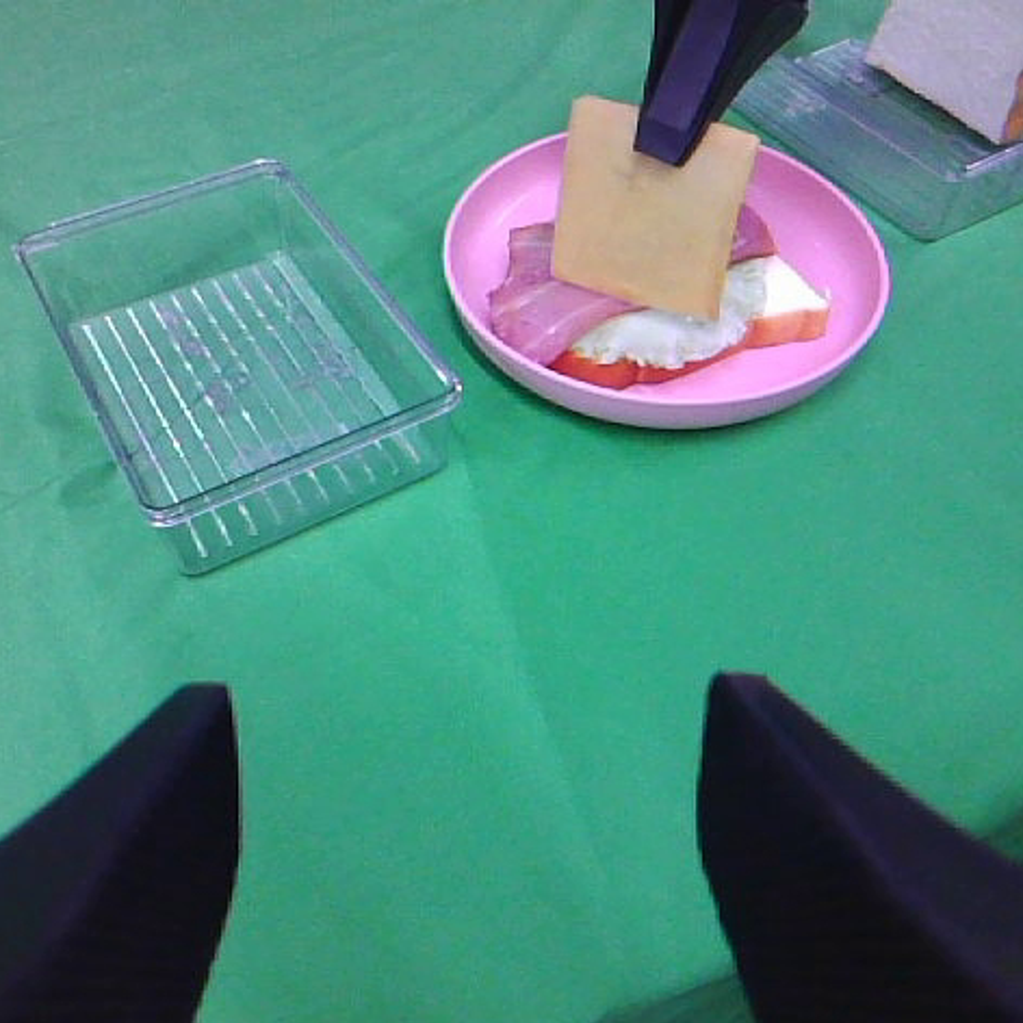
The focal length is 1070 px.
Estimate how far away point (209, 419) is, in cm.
48.3
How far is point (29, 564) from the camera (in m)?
0.433
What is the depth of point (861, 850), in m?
0.082
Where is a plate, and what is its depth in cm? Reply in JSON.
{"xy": [826, 239], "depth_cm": 53.9}
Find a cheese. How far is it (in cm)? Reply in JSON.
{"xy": [644, 226], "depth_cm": 45.7}
